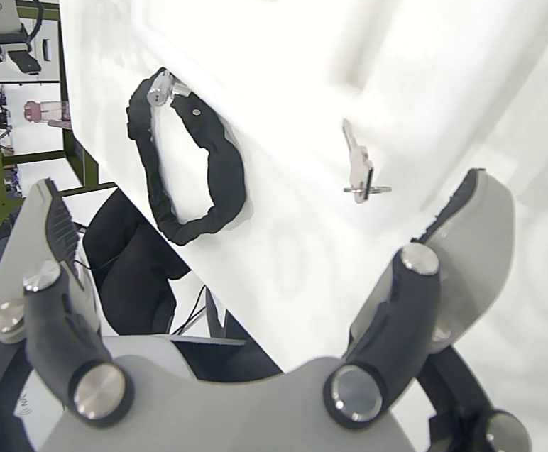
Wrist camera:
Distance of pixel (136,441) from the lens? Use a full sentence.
Pixel (136,441) sits 5.7 cm from the camera.
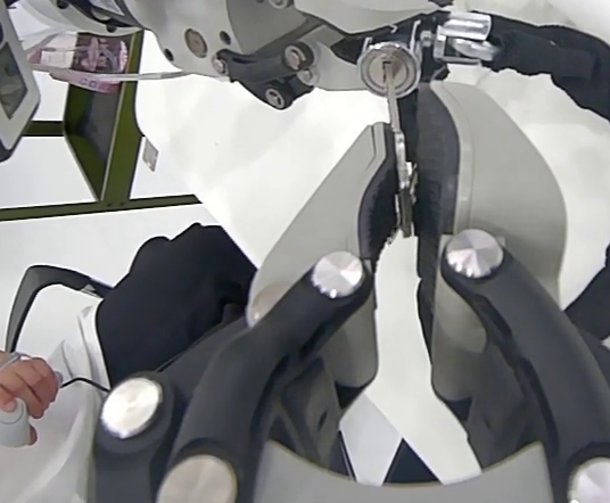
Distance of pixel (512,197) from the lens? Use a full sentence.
Pixel (512,197) sits 9.5 cm from the camera.
